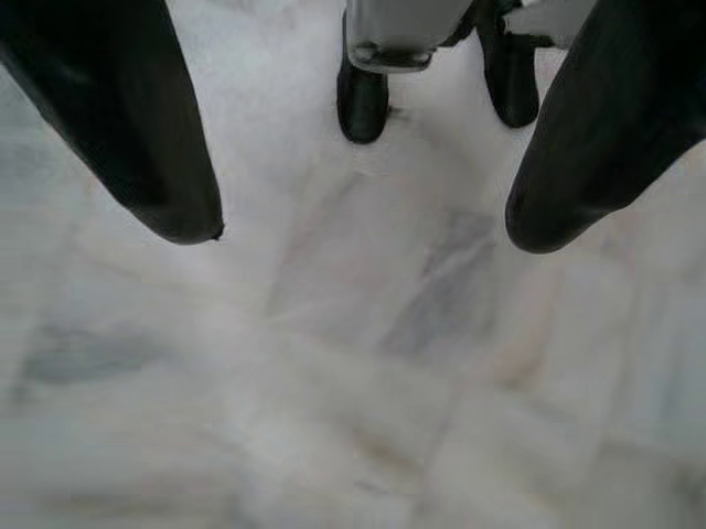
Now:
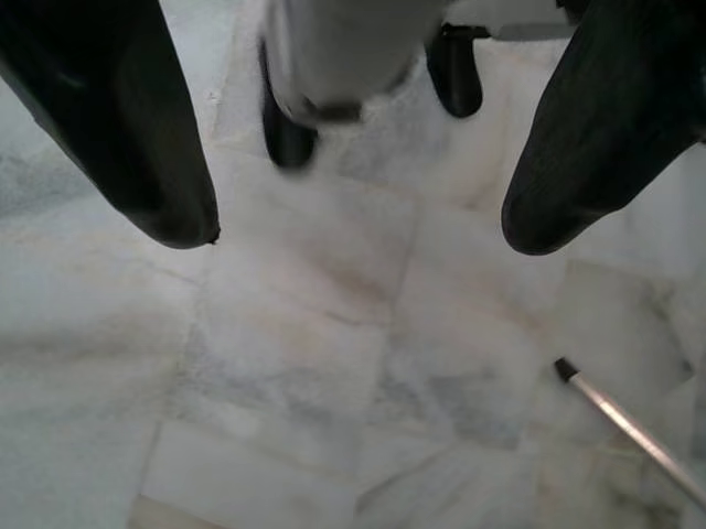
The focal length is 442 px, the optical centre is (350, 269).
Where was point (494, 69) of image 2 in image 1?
hidden
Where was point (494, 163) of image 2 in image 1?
[528, 329]
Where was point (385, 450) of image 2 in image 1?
out of view
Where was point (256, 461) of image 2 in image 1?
out of view
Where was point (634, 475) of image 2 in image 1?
out of view
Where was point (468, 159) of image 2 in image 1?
[502, 324]
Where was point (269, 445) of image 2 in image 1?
out of view
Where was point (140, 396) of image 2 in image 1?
out of view
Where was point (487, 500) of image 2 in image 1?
out of view
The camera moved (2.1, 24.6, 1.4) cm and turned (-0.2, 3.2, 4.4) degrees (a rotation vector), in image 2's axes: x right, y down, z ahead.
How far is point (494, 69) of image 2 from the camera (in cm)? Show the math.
Same point in image 1: hidden, so can't triangulate
Depth ≈ 69.7 cm
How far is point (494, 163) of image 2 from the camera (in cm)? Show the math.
Same point in image 1: (528, 329)
Lens distortion: small
With the camera's turn undone = (528, 329) rotated by (0.2, -3.2, -4.4) degrees = (504, 314)
Shift in y = 314 - 163 = 151 px
Pixels from centre = 314 - 269 = 45 px
Depth = (focal length * move down - pixels from centre * move ahead) / shift = (442 * 24.6 - 45 * 1.4) / 151 = (10873.2 - 63) / 151 = 10810.2 / 151 = 71.6 cm
